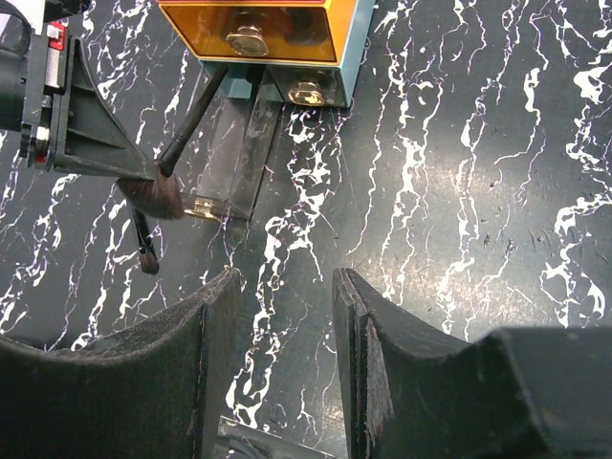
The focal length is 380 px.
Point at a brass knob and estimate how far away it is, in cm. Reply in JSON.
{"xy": [247, 42], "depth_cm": 34.6}
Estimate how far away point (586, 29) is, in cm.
39.4
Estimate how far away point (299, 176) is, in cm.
42.7
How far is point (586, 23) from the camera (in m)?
0.396
